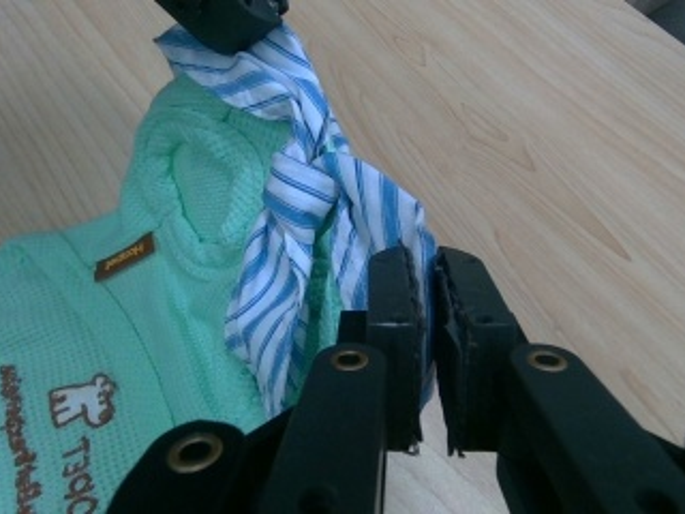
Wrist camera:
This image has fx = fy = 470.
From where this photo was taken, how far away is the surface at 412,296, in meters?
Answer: I'd estimate 0.082 meters.
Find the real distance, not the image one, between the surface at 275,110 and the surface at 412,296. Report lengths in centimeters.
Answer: Roughly 6.6 centimeters.
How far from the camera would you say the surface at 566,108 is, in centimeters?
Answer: It's about 28.5 centimeters away.
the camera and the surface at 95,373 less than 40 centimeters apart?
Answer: Yes
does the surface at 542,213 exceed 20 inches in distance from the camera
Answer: No
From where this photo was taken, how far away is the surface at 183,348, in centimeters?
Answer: Its depth is about 19.9 centimeters.
